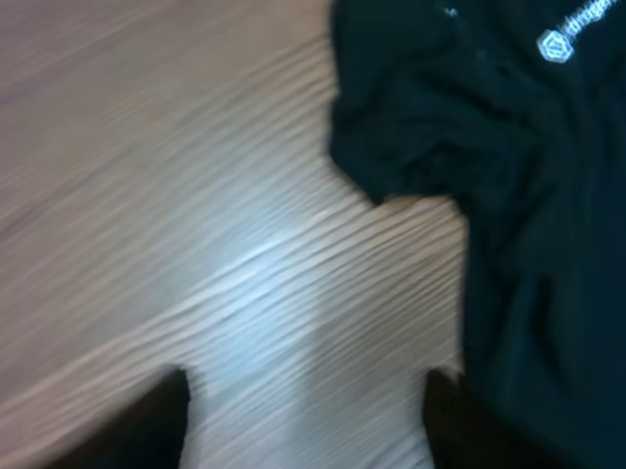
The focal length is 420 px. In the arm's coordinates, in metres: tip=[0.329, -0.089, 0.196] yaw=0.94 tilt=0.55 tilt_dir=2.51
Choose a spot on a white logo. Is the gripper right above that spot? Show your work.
White logo: at (557, 41)
Where the gripper would land: (305, 318)
Offset right in the image ≈ 0.192 m
Offset up in the image ≈ 0.211 m
Image right, in the arm's axes = (cos(yaw), sin(yaw)) = (cos(0.94), sin(0.94)) = (0.590, 0.808)
Image up, in the arm's axes = (-sin(yaw), cos(yaw)) = (-0.808, 0.590)
Move = offset right * image right + offset up * image up = 0.192 * (0.590, 0.808) + 0.211 * (-0.808, 0.590) = (-0.057, 0.280) m
New position = tip + move = (0.329, -0.089) + (-0.057, 0.280) = (0.272, 0.191) m
Length of the move = sqrt((-0.057)^2 + 0.280^2) = 0.286 m
Lined up (within 0.02 m)? 0.286 >= 0.02, so no
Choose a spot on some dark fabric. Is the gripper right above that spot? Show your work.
Dark fabric: at (571, 149)
Where the gripper would land: (305, 318)
Offset right in the image ≈ 0.193 m
Offset up in the image ≈ 0.122 m
Image right, in the arm's axes = (cos(yaw), sin(yaw)) = (cos(0.94), sin(0.94)) = (0.590, 0.808)
Image up, in the arm's axes = (-sin(yaw), cos(yaw)) = (-0.808, 0.590)
Move = offset right * image right + offset up * image up = 0.193 * (0.590, 0.808) + 0.122 * (-0.808, 0.590) = (0.015, 0.228) m
New position = tip + move = (0.329, -0.089) + (0.015, 0.228) = (0.344, 0.139) m
Length of the move = sqrt(0.015^2 + 0.228^2) = 0.228 m
Lined up (within 0.02 m)? 0.228 >= 0.02, so no
